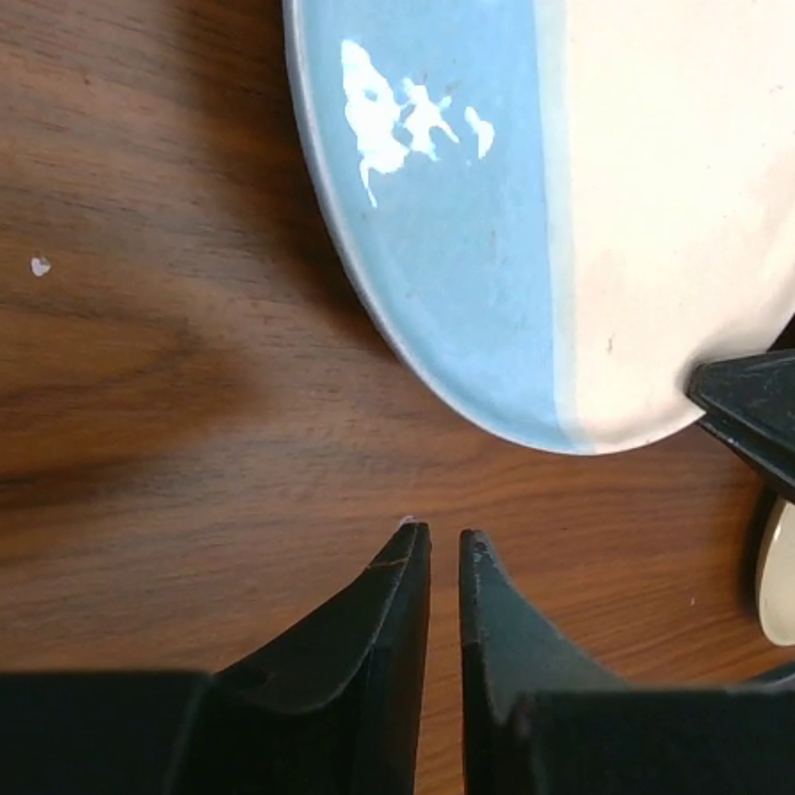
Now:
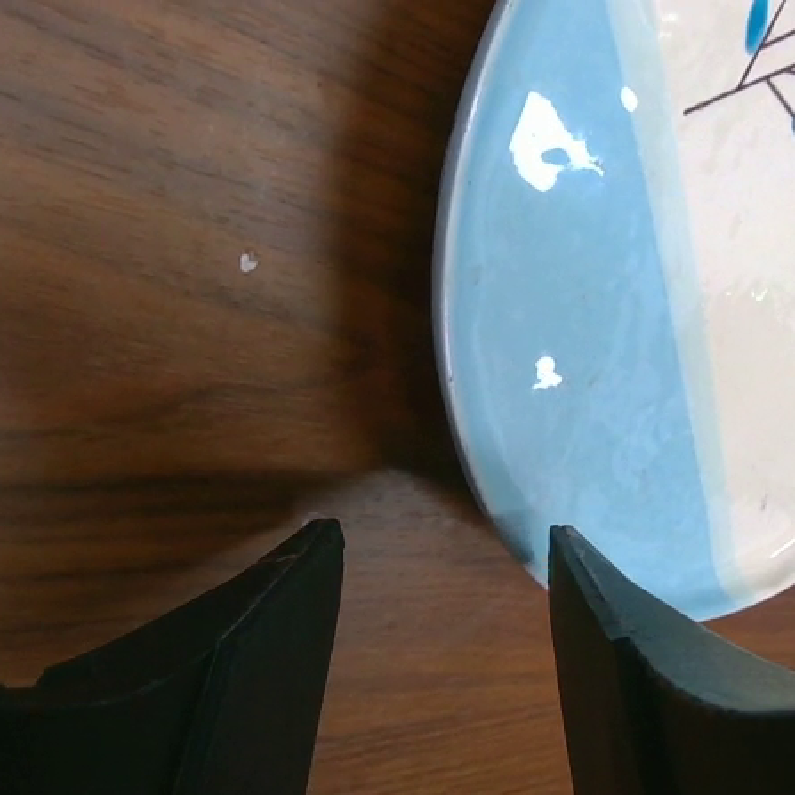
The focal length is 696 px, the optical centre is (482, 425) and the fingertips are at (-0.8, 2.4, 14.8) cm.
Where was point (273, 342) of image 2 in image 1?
[82, 340]
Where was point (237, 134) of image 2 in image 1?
[3, 140]
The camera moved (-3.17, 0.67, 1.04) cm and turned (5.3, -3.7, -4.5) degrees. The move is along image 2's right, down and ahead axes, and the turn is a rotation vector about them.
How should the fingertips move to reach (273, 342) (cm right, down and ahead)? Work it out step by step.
Match in image 1: (82, 340)
Lens distortion: small
Corrected for the turn = (82, 340) rotated by (-5.3, 3.7, 4.5) degrees = (148, 378)
Shift in x = 148 - 273 = -125 px
Pixels from centre = 148 - 482 = -334 px
Depth = (focal length · move right - pixels from centre · move ahead) / shift = (696 · (-3.17) - (-334) · 1.04) / (-125) = (-2206.32 - (-347.36)) / (-125) = -1858.96 / (-125) = 14.9 cm
Right of the camera = (x - centre x) · depth / focal length = (273 - 482) · 14.9 / 696 = -4.5 cm
Down from the camera = (y - centre y) · depth / focal length = (342 - 425) · 14.9 / 696 = -1.8 cm
From the fingertips = (right, down, depth) - fingertips = (-4.5, -1.8, 14.9) - (-0.8, 2.4, 14.8) = (-3.7, -4.2, 0.1) cm
If I closed now, would that point be between the fingertips? no
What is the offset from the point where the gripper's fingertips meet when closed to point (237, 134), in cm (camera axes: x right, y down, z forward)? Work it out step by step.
Match in image 1: (3, 140)
Lens distortion: small
Corrected for the turn = (3, 140) rotated by (-5.3, 3.7, 4.5) degrees = (100, 190)
Shift in x = 100 - 237 = -137 px
Pixels from centre = 100 - 482 = -382 px
Depth = (focal length · move right - pixels from centre · move ahead) / shift = (696 · (-3.17) - (-382) · 1.04) / (-137) = (-2206.32 - (-397.28)) / (-137) = -1809.04 / (-137) = 13.2 cm
Right of the camera = (x - centre x) · depth / focal length = (237 - 482) · 13.2 / 696 = -4.6 cm
Down from the camera = (y - centre y) · depth / focal length = (134 - 425) · 13.2 / 696 = -5.5 cm
From the fingertips = (right, down, depth) - fingertips = (-4.6, -5.5, 13.2) - (-0.8, 2.4, 14.8) = (-3.8, -7.9, -1.6) cm
If I closed now, would that point be between the fingertips? no
